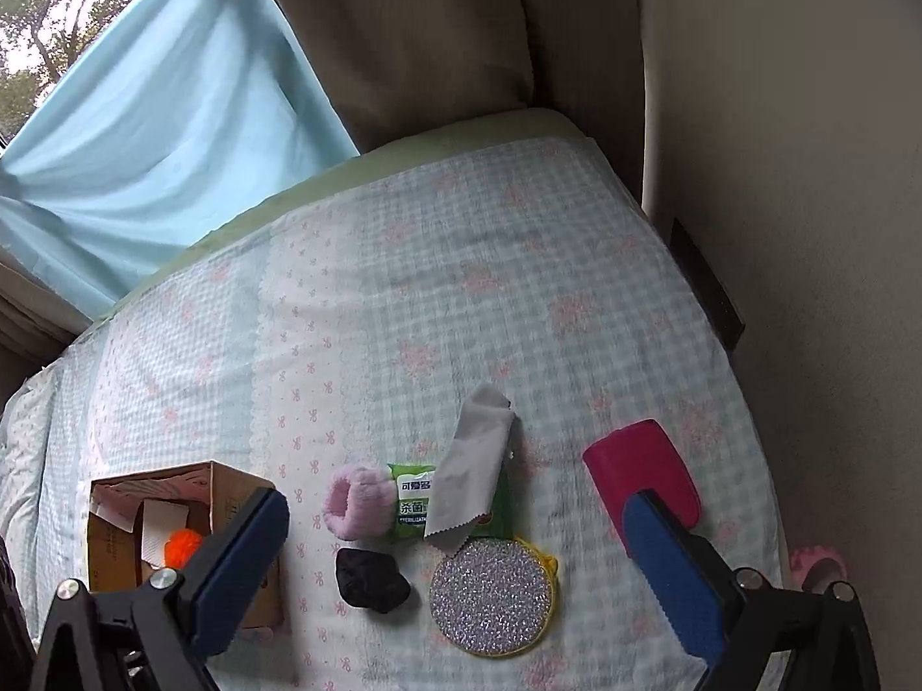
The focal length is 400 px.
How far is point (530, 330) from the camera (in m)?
0.397
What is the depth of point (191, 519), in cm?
43.0
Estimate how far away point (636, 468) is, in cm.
28.2
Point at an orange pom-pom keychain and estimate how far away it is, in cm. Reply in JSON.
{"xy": [183, 543], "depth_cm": 35.7}
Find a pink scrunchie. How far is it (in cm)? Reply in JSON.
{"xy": [360, 496], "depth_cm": 31.9}
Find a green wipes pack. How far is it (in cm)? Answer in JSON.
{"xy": [413, 481], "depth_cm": 34.1}
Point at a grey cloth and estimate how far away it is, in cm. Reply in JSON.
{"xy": [468, 473], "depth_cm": 31.8}
